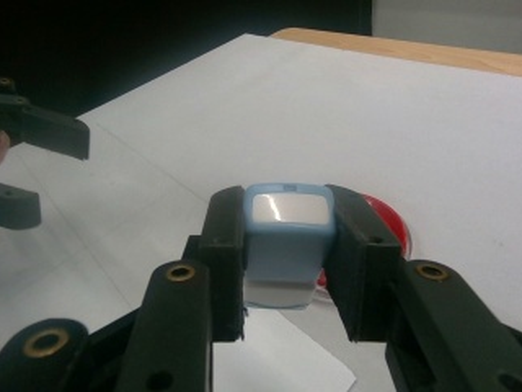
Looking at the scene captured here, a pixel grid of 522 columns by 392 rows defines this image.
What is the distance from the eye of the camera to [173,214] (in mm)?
284

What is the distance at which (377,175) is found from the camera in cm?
27.6

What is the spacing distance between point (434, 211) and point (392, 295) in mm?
190

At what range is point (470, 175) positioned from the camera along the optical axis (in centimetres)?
25.8

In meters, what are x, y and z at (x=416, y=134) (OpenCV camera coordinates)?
(0.133, -0.052, 0.305)

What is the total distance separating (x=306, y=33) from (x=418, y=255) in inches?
19.03

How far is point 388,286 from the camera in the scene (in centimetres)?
7.3

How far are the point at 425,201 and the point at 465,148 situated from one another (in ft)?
0.237

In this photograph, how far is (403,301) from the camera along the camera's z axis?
0.220 feet

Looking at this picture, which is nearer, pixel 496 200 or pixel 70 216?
pixel 496 200

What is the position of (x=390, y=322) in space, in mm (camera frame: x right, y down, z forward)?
(27, 26, 74)

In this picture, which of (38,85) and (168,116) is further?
(38,85)

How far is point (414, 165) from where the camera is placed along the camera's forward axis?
0.276 meters

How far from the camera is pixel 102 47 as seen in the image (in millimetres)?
635

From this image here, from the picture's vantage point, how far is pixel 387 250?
72mm

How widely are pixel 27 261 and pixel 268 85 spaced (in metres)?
0.309

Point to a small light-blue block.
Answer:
[291,237]

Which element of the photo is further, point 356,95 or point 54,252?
point 356,95
